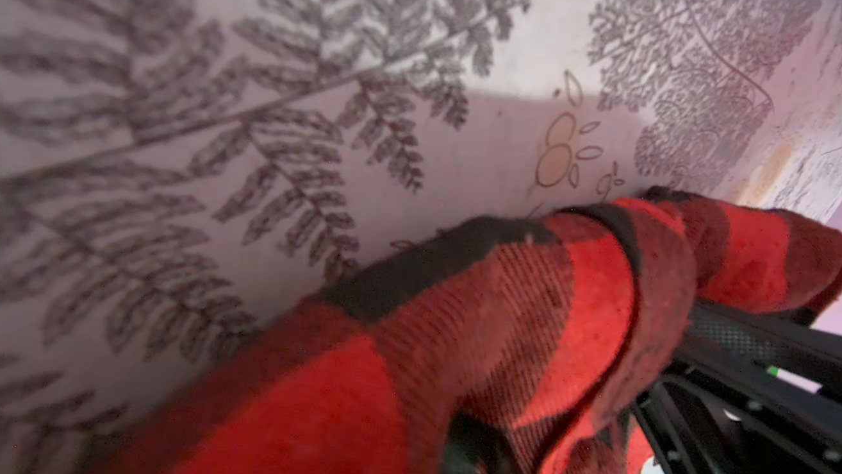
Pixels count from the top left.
- tip-to-plaid cloth at (460, 370) offset: Left 1 millimetre; up 37 millimetres; back 12 millimetres
